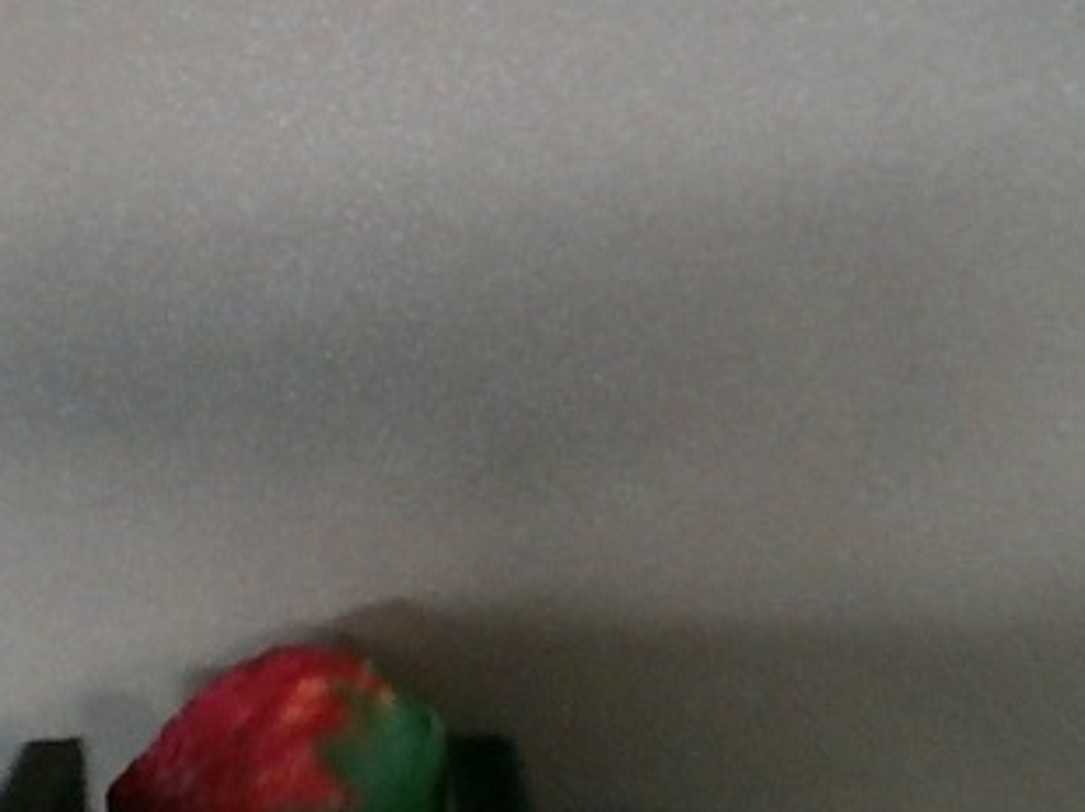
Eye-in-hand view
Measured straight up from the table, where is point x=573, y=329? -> 0mm
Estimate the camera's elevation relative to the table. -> 137mm
